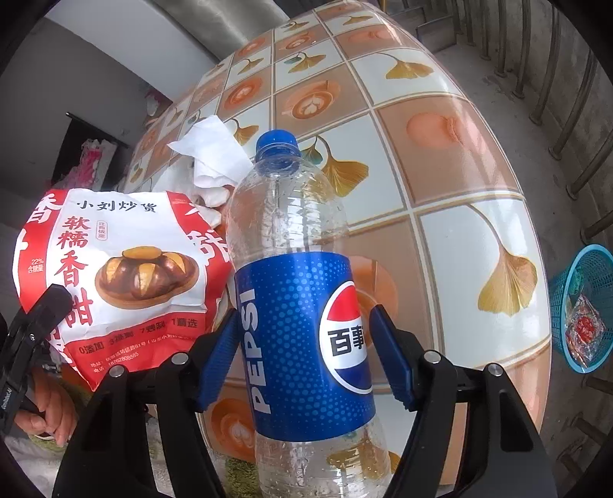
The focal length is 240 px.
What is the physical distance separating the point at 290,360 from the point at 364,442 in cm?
9.1

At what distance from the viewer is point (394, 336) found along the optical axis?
0.277ft

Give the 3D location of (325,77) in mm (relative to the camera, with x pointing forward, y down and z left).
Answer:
(202, -188, -22)

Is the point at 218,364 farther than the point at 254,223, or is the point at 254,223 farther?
the point at 254,223

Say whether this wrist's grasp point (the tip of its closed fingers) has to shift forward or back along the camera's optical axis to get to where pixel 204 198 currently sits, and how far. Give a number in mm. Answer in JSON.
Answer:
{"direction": "forward", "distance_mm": 82}

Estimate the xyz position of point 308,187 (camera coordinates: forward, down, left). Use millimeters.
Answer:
(110, -31, -2)

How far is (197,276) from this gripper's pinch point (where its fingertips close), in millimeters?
73

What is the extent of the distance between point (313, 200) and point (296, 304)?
0.159 ft

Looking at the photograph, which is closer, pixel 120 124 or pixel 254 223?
pixel 254 223

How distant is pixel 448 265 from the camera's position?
11.2 centimetres

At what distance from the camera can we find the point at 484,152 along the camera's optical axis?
4.61 inches

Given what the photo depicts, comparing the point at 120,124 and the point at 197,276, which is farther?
the point at 120,124

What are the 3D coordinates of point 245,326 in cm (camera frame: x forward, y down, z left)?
(9.2, 3.0, 2.4)

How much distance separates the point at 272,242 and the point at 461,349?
110mm

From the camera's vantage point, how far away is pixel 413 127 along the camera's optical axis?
141 millimetres

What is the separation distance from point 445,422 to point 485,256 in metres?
0.10

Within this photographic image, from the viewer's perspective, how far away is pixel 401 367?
0.232 ft

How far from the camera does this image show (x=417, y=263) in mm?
121

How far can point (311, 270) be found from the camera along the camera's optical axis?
0.09 metres

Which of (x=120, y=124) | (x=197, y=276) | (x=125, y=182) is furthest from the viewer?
(x=120, y=124)

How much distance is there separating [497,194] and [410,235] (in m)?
0.07

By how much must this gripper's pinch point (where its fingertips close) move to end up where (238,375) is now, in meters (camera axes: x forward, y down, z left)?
(0.031, 0.058, 0.052)

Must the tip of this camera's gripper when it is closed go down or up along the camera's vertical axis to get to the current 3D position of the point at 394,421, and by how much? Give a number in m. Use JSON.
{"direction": "down", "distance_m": 0.060}

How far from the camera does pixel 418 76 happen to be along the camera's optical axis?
150mm

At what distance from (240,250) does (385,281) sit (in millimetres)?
81

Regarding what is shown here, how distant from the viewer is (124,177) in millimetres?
1752

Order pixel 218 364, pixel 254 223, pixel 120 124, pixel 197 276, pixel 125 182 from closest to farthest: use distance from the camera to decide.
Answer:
pixel 218 364, pixel 254 223, pixel 197 276, pixel 125 182, pixel 120 124
